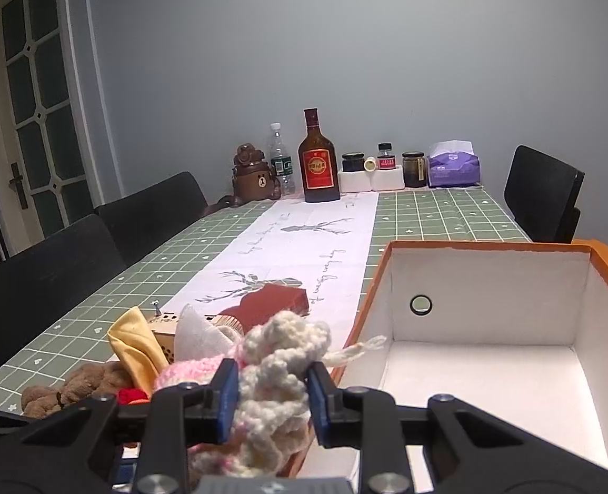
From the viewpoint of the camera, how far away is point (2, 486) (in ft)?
0.13

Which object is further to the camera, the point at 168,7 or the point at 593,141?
the point at 168,7

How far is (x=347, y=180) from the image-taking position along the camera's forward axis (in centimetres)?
112.5

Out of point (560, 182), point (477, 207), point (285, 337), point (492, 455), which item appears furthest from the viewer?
point (477, 207)

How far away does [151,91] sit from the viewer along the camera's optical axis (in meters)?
1.25

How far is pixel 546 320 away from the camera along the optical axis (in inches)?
13.84

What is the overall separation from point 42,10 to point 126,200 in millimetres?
1351

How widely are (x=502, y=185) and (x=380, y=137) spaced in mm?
407

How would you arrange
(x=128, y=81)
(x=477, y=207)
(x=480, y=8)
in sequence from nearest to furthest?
(x=477, y=207)
(x=480, y=8)
(x=128, y=81)

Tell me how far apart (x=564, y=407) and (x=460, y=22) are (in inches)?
42.79

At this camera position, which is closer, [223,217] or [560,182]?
[560,182]

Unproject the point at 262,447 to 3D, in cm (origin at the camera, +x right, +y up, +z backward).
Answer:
(-1.3, -6.4, -11.5)

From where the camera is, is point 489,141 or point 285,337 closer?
point 285,337

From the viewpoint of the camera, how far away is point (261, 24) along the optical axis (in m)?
1.09

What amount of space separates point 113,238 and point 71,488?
0.85 metres

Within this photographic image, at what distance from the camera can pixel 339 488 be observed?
0.177ft

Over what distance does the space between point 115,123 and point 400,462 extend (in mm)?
1539

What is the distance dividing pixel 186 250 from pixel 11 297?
39.1 cm

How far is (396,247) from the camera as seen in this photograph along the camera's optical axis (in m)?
0.38

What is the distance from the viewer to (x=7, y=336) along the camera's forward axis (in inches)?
19.30

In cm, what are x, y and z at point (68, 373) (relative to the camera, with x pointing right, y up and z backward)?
(-30.4, -16.0, -42.7)

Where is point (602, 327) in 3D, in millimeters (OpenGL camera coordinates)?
(268, -64, -271)

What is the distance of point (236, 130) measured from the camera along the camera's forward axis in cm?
123.5
